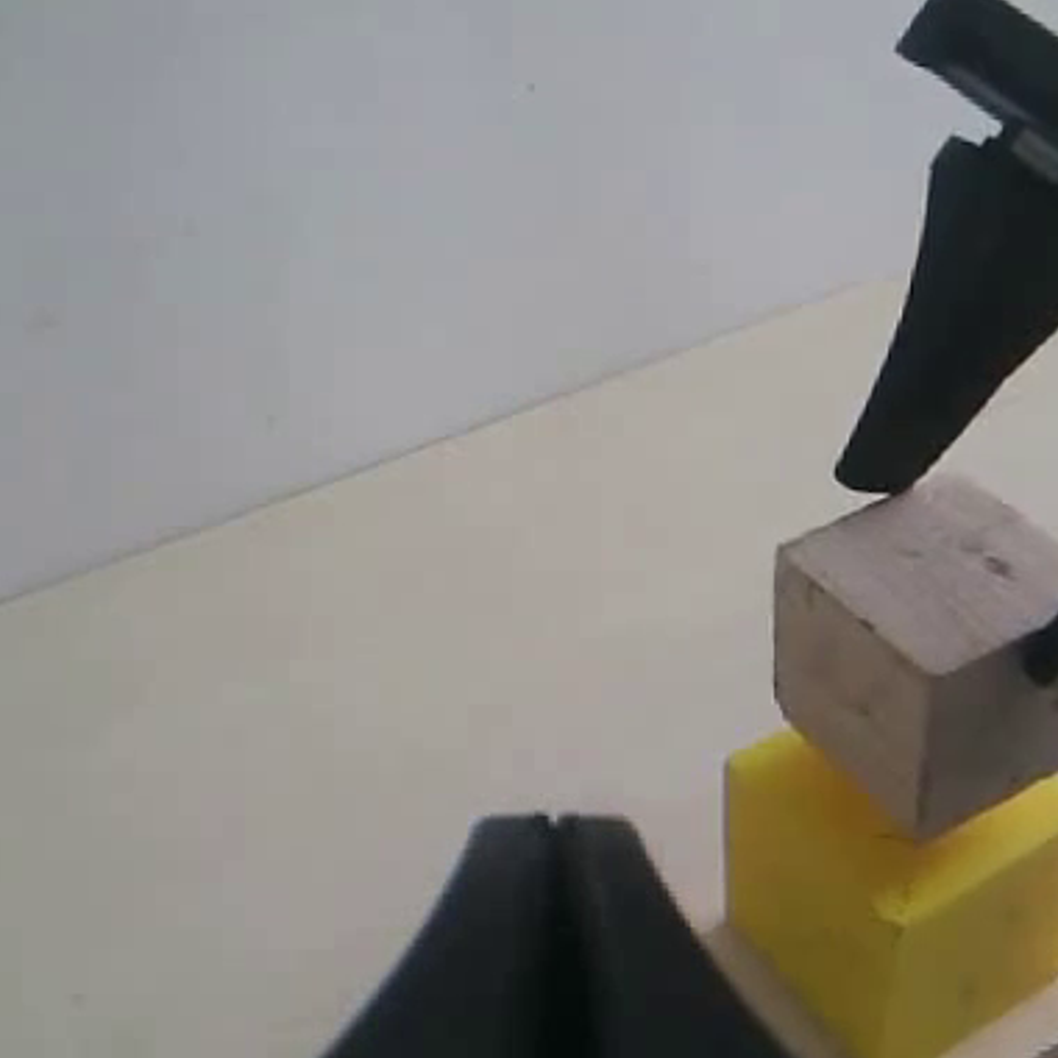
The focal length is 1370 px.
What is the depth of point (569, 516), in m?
0.66
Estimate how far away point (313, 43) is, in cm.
58.6
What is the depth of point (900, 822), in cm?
28.7
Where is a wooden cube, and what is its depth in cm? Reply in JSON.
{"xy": [911, 599], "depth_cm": 27.5}
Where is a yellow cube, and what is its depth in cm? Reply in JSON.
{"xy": [906, 942], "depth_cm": 29.6}
